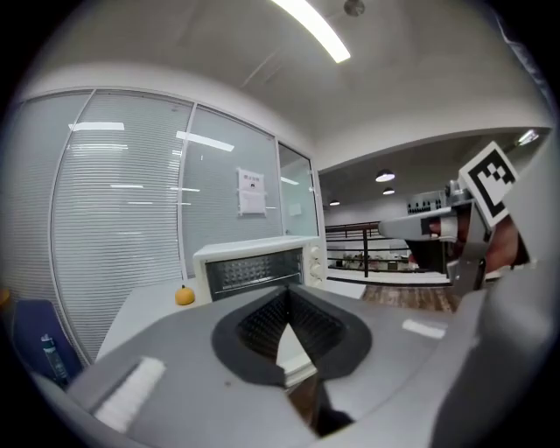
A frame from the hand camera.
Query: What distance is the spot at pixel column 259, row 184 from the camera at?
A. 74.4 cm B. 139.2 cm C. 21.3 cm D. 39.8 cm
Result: B
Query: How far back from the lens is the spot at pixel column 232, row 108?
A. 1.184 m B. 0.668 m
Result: A
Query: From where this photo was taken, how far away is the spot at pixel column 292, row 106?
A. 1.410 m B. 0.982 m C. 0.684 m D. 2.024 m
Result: D
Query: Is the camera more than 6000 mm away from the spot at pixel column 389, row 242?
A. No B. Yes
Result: A
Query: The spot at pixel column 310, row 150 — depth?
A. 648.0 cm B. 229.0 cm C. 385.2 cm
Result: B
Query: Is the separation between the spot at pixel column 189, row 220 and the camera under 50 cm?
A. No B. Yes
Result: A
